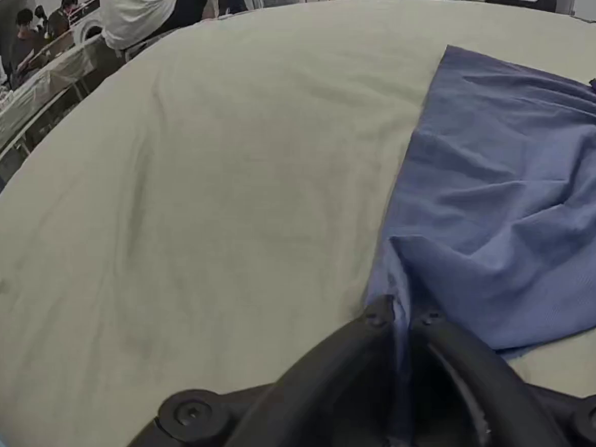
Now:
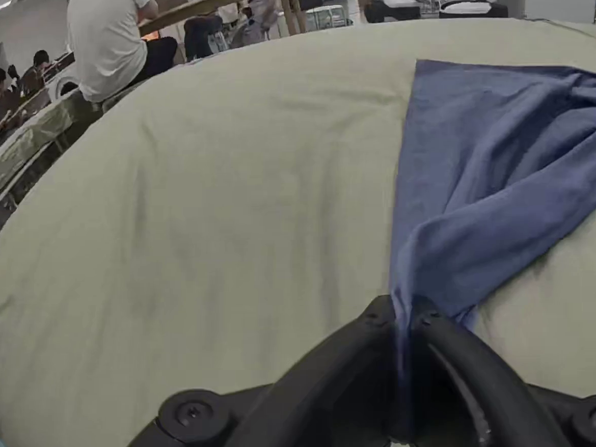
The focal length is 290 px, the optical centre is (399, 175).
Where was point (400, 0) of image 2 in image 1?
out of view
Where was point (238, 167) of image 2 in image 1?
[250, 173]
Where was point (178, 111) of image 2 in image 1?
[195, 77]
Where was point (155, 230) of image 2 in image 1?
[149, 242]
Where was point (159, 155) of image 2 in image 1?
[165, 133]
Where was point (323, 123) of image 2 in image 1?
[358, 126]
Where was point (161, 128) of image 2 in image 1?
[173, 97]
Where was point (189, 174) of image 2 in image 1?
[194, 170]
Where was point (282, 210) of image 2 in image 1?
[300, 250]
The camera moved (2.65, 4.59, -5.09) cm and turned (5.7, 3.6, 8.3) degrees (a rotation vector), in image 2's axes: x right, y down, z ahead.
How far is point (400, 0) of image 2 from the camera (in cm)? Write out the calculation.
Match in image 1: out of view, so can't triangulate
Depth: about 324.3 cm
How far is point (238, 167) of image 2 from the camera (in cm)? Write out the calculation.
Match in image 1: (250, 173)
Lens distortion: too large to triangulate
Depth: about 26.2 cm
